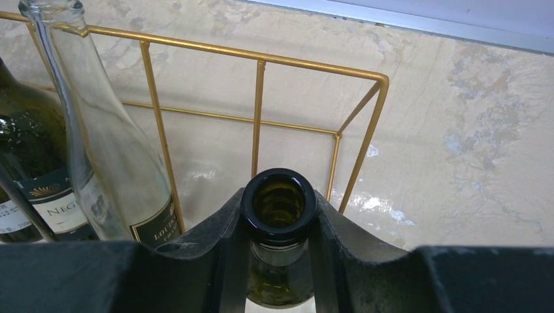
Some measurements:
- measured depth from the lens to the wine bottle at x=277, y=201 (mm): 130
